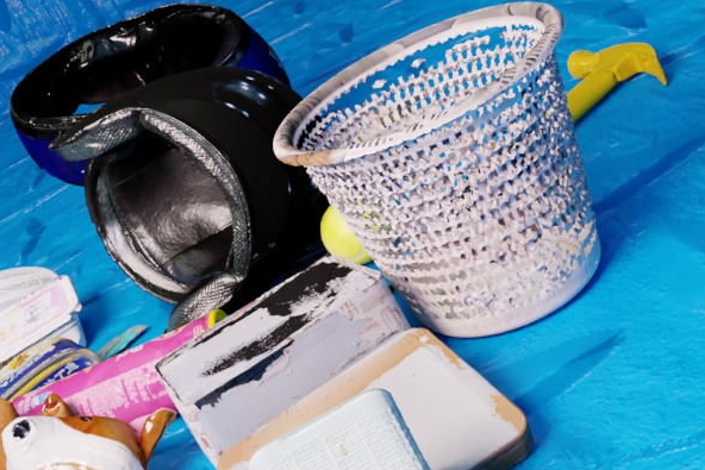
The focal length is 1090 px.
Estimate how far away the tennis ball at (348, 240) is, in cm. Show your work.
Edge pixels: (327, 207), (368, 264)
Actual size across the line of sight ≈ 6.5 cm
Size in pixels = √((368 - 327)² + (264 - 207)²) = 70 px
Distance = focal length × actual size / size in pixels = 1090 × 6.5 / 70 = 101.2 cm
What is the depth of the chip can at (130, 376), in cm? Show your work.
Edge pixels: (15, 408), (224, 316)
Actual size across the line of sight ≈ 19.8 cm
Size in pixels = √((224 - 15)² + (408 - 316)²) = 228 px
Distance = focal length × actual size / size in pixels = 1090 × 19.8 / 228 = 94.7 cm
